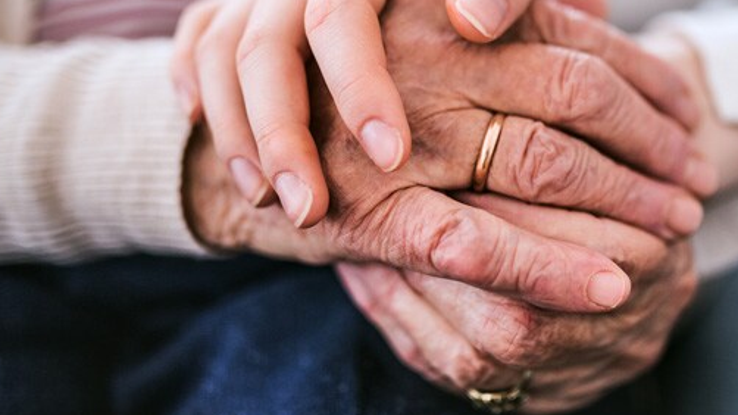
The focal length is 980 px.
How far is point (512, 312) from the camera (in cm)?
24.2
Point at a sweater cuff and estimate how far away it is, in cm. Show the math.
Location: (133, 155)
Endpoints: (130, 44), (135, 249)
Apparent span = √((135 − 130)² + (249 − 44)²) = 205 px
Actual span ≈ 5.9 cm
Depth = focal length × actual span ÷ apparent span = 980 × 5.9 ÷ 205 = 28.2 cm
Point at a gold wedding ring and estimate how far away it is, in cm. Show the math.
Location: (487, 152)
Endpoints: (475, 192), (499, 114)
Apparent span = √((499 − 475)² + (192 − 114)²) = 82 px
Actual span ≈ 2.1 cm
Depth = focal length × actual span ÷ apparent span = 980 × 2.1 ÷ 82 = 25.1 cm
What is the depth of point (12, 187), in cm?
28.0
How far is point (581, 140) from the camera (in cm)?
26.1
